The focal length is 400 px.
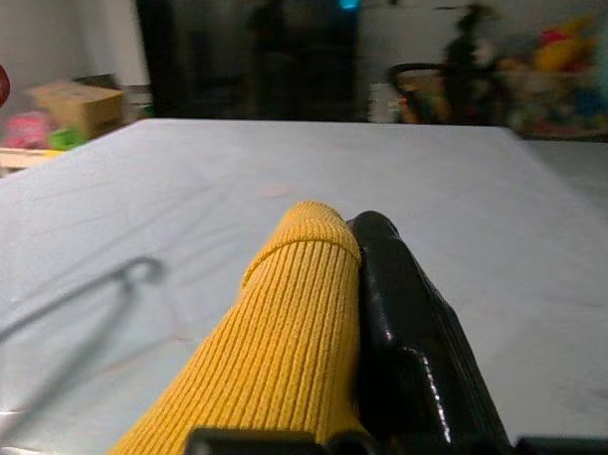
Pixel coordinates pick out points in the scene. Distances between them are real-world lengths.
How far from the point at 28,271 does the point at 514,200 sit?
0.478m

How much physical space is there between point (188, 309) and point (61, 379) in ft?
0.268

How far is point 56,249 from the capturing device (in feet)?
1.150

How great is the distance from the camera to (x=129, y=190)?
1.561 ft

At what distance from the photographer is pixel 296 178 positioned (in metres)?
0.506

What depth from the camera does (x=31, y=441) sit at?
0.194 m

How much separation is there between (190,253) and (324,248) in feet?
0.959

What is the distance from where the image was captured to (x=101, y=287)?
301mm

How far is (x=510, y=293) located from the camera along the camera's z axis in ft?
0.981

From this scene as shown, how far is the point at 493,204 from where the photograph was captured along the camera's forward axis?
444mm

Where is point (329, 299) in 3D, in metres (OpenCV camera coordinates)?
(0.004, 0.011, 0.064)

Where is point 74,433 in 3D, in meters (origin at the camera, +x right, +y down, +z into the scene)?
(-0.111, 0.100, 0.197)

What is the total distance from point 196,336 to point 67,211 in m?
0.261

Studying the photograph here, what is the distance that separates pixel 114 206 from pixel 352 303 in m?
0.426

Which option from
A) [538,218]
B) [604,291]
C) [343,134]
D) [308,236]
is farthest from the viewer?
[343,134]

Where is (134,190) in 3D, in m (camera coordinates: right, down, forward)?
(-0.199, -0.044, 0.476)

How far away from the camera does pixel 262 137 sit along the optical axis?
30.32 inches

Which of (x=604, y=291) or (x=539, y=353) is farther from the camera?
(x=604, y=291)

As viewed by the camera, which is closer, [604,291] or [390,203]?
[604,291]

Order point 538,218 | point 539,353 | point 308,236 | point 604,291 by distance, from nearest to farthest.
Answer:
1. point 308,236
2. point 539,353
3. point 604,291
4. point 538,218

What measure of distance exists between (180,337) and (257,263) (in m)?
0.202

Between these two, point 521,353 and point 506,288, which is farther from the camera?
point 506,288

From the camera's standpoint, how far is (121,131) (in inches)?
31.04
